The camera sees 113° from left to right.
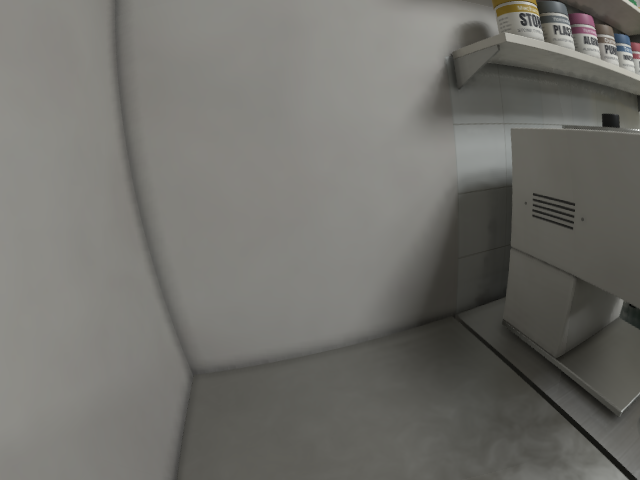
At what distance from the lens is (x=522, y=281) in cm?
56.0

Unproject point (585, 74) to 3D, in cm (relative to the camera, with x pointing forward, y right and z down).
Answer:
(57.1, 70.2, -43.8)

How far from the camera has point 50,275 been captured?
246mm

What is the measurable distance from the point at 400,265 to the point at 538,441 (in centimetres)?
44.3

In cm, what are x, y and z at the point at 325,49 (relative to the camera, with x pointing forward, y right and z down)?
(52.1, 1.0, -34.8)

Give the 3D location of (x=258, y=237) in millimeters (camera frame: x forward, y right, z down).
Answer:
(593, -114, -5)

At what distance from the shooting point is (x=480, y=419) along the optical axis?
42.8cm

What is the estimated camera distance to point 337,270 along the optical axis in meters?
0.644

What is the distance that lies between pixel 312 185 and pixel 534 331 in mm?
530

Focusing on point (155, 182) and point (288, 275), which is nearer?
point (155, 182)

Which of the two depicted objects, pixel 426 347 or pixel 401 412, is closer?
pixel 401 412

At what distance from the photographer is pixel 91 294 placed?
1.058 ft

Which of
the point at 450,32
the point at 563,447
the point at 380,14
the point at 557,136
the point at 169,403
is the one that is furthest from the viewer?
the point at 450,32

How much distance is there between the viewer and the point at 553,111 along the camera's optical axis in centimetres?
65.1

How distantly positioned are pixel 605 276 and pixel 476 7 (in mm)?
619

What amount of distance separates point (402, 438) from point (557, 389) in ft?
0.993

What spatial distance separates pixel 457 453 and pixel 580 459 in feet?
0.659

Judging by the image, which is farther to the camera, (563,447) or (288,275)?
(288,275)

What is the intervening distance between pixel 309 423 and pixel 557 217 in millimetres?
549

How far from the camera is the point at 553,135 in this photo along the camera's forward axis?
1.363 feet

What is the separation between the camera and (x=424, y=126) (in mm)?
598

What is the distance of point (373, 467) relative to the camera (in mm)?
387

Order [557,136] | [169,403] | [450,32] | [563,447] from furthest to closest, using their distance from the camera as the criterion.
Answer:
[450,32] → [169,403] → [557,136] → [563,447]
